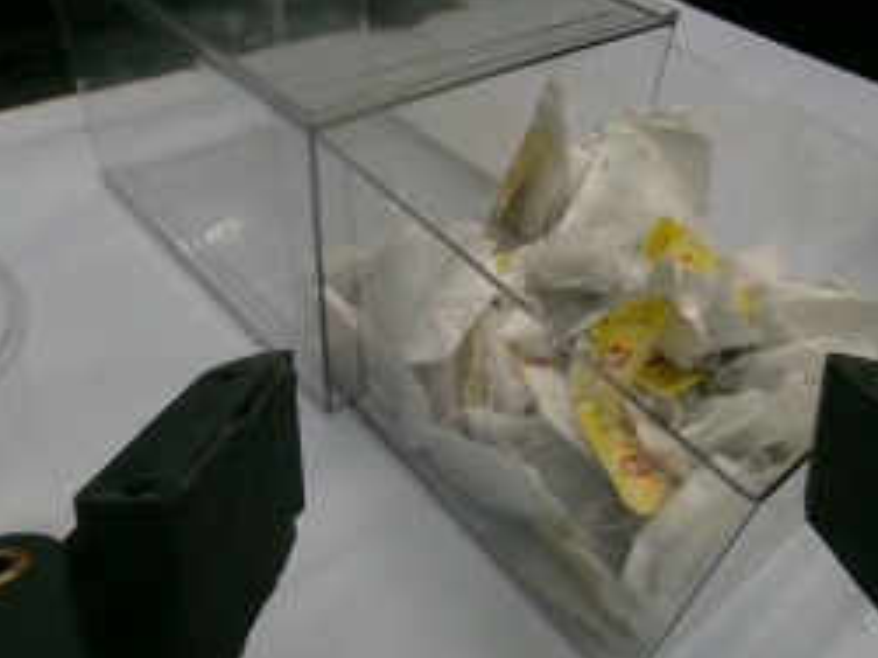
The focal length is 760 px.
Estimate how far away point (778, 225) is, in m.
0.27
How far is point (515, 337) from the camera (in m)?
0.22
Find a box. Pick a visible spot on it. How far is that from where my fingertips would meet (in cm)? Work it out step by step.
Where the fingertips would meet: at (547, 408), depth ≈ 11.4 cm
Box: at (557, 246), depth ≈ 23.2 cm
Forward = object depth - fingertip depth = 23.2 - 11.4 = 11.8 cm
Right of the fingertips ≈ 1.3 cm
Down from the fingertips ≈ -4.1 cm
Total distance = √(forward² + right² + down²) = √(11.8² + 1.3² + (-4.1)²) = 12.6 cm
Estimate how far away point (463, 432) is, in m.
0.22
